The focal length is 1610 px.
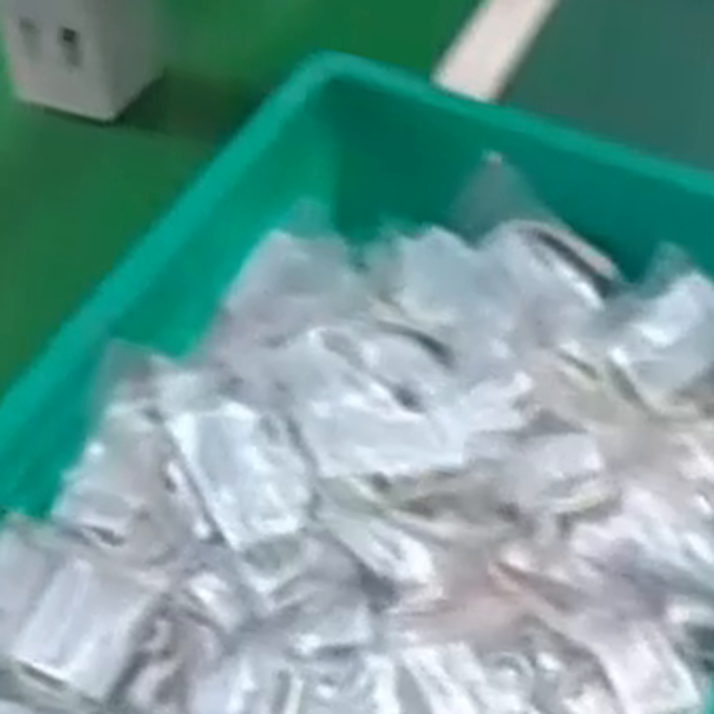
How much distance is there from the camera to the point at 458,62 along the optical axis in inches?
48.13

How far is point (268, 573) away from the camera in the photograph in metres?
0.73

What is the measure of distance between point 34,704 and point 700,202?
1.433ft

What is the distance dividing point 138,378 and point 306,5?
37.15 inches

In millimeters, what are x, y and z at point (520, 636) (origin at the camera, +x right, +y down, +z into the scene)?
(76, 131, 745)

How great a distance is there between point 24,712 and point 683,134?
1.07 m

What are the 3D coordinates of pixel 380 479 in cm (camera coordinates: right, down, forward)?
(1.1, 6.0, 78.1)

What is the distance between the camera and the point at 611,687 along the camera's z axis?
71.6cm

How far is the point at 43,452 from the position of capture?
0.74m

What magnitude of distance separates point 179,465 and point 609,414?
236mm

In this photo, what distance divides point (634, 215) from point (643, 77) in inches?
28.19

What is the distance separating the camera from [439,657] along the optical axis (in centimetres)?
72.0

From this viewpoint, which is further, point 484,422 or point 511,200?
point 511,200

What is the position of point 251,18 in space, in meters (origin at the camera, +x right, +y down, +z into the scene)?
(-0.101, -0.325, 1.621)

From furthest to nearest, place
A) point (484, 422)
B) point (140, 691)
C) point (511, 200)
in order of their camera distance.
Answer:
1. point (511, 200)
2. point (484, 422)
3. point (140, 691)

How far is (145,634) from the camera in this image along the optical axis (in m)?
0.71

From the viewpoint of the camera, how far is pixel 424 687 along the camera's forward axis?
707 millimetres

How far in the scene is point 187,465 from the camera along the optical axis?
74.0 cm

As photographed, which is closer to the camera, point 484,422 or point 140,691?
point 140,691

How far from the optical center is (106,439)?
763 mm

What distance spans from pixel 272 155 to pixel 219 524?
0.23 metres

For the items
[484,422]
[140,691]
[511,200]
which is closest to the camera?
[140,691]
